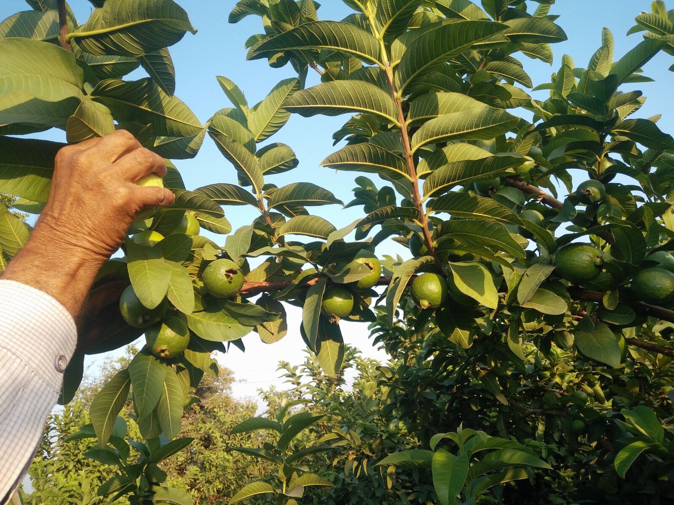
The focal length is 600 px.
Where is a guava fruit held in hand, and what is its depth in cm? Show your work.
Location: (145, 184)
Opposite edges: (141, 222), (153, 173)
Apparent span = sqrt((153 - 141)^2 + (222 - 173)^2) = 50 px
Actual span ≈ 5.0 cm
Distance from the camera = focal length * actual span / apparent span = 600 * 5.0 / 50 = 60.0 cm
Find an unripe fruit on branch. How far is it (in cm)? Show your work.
Location: (578, 262)
Opposite edges: (553, 261), (603, 264)
Apparent span = sqrt((603 - 553)^2 + (264 - 261)^2) = 50 px
Actual span ≈ 5.7 cm
Distance from the camera = focal length * actual span / apparent span = 600 * 5.7 / 50 = 68.4 cm
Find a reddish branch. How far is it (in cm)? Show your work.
Location: (550, 201)
Opposite edges: (508, 177), (615, 240)
Apparent span = sqrt((615 - 508)^2 + (240 - 177)^2) = 124 px
Actual span ≈ 18.6 cm
Distance from the camera = focal length * actual span / apparent span = 600 * 18.6 / 124 = 90.0 cm
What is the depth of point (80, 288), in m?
0.55
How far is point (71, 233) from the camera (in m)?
0.54
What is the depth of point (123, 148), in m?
0.56
